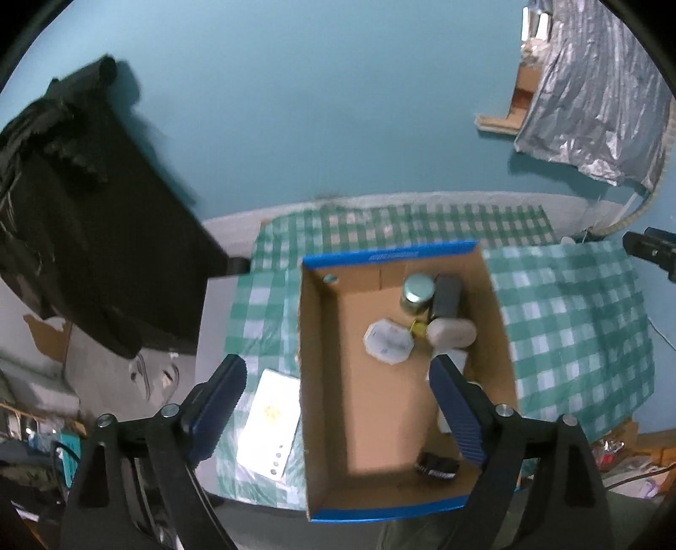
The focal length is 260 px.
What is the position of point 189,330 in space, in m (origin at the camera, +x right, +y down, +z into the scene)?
(-0.543, 0.165, 0.839)

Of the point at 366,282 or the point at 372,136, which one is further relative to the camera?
the point at 372,136

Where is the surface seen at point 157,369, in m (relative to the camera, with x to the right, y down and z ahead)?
(-0.994, 0.469, 1.138)

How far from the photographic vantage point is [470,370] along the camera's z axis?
32.2 centimetres

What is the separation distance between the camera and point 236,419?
341 mm

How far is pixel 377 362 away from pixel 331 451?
5.63 inches

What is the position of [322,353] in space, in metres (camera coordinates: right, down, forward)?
(-0.020, 0.099, 0.369)

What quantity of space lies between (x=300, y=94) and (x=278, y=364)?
0.607 m

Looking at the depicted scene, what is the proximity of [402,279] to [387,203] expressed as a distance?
584mm

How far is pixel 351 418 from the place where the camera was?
1.056 feet

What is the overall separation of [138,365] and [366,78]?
1709 mm

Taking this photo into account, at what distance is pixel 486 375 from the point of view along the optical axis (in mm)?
280

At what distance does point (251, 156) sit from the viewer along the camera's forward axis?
0.689m

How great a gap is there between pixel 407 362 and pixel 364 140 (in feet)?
1.973

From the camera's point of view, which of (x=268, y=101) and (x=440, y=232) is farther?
(x=440, y=232)

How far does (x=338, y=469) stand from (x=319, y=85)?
2.501 ft

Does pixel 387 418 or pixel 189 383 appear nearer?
pixel 387 418

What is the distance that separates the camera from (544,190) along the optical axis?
72.9 cm

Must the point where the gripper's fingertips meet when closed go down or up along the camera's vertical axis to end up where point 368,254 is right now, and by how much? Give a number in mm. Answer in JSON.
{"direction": "up", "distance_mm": 72}

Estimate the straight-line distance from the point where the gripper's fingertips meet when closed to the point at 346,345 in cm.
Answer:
24.5

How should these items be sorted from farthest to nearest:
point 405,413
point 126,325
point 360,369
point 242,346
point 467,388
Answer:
point 126,325
point 242,346
point 360,369
point 405,413
point 467,388

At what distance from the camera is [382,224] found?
0.849m

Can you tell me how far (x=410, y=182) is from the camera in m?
0.798

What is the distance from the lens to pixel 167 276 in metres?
0.743

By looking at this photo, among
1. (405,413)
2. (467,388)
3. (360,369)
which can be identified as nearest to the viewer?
(467,388)

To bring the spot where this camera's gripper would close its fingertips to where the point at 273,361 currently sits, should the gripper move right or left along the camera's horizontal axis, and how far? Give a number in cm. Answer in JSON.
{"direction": "left", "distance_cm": 9.6}

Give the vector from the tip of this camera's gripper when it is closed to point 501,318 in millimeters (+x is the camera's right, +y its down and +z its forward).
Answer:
(184, 2, 115)
